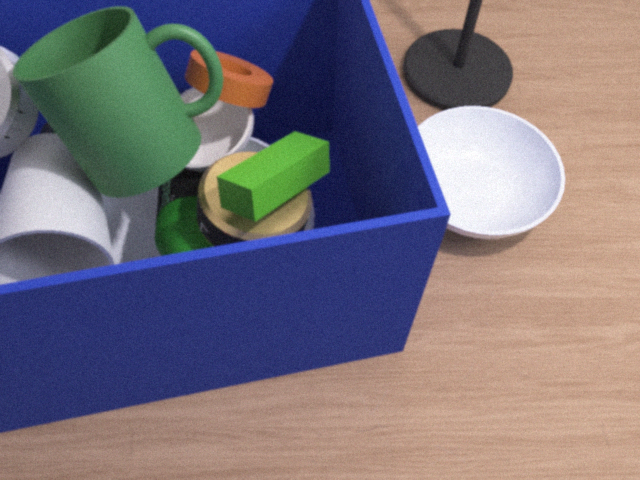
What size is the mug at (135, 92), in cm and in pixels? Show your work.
Physical size ≈ 12.4 cm
Opposite edges: (80, 17), (188, 163)
Size in the image = √((188 − 80)² + (163 − 17)²) = 182 px
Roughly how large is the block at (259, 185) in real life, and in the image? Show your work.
Physical size ≈ 9.1 cm
Opposite edges: (221, 207), (328, 146)
Size in the image = √((328 − 221)² + (207 − 146)²) = 123 px
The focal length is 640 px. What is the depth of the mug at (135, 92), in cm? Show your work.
Depth = focal length × physical size / size in the image = 640 × 12.4 / 182 = 43.6 cm
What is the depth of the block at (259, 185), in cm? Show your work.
Depth = focal length × physical size / size in the image = 640 × 9.1 / 123 = 47.3 cm
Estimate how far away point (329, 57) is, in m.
0.594
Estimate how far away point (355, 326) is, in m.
0.489
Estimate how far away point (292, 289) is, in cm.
41.2
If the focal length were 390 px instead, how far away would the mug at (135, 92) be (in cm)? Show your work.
Depth = focal length × physical size / size in the image = 390 × 12.4 / 182 = 26.6 cm
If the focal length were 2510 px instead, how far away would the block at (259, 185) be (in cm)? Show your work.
Depth = focal length × physical size / size in the image = 2510 × 9.1 / 123 = 185.7 cm
